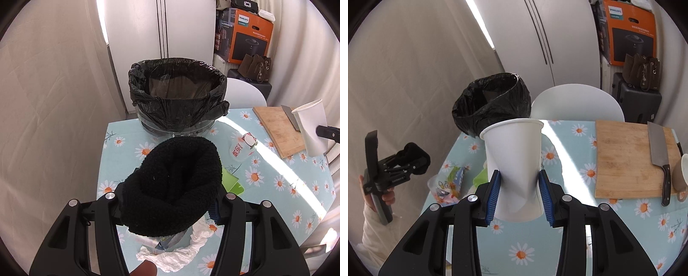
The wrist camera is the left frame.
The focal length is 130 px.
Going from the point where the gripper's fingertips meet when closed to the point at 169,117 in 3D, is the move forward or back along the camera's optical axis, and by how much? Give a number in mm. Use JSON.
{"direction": "forward", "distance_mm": 123}

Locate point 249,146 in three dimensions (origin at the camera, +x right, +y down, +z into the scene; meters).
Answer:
(0.207, 0.023, 0.294)

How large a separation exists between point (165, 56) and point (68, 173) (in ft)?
3.924

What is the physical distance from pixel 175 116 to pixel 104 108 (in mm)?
775

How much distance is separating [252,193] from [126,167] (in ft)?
1.166

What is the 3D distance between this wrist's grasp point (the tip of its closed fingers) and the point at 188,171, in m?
0.051

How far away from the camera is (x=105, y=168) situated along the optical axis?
13.52 inches

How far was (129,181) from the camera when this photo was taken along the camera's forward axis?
0.074 m

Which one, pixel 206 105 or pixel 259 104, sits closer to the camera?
pixel 206 105

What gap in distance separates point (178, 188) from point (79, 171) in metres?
0.603

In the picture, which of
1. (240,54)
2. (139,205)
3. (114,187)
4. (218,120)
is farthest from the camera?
(240,54)

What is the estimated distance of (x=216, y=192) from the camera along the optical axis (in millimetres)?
71

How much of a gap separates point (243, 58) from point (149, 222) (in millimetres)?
1176

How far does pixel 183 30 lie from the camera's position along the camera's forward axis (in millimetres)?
870

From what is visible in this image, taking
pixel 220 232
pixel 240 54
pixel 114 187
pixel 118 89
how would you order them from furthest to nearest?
pixel 118 89 → pixel 240 54 → pixel 114 187 → pixel 220 232

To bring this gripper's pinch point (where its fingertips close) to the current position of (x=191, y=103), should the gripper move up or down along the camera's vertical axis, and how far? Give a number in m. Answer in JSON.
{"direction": "up", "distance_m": 0.097}

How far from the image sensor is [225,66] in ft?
3.285

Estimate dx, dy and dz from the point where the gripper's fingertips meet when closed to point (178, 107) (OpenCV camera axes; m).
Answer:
(0.015, -0.090, 0.103)

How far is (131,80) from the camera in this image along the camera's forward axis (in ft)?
0.938

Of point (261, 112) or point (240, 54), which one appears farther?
point (240, 54)

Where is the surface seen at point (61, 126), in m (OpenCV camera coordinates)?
(-0.442, -0.047, 0.398)

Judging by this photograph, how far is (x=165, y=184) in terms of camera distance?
7.7 centimetres

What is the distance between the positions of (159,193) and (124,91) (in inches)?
56.64

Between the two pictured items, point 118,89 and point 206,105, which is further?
point 118,89

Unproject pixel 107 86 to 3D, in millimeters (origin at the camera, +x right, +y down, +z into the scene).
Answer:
(-490, -402, 885)

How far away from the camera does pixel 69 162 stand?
16.72 inches

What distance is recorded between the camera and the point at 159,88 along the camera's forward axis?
1.369ft
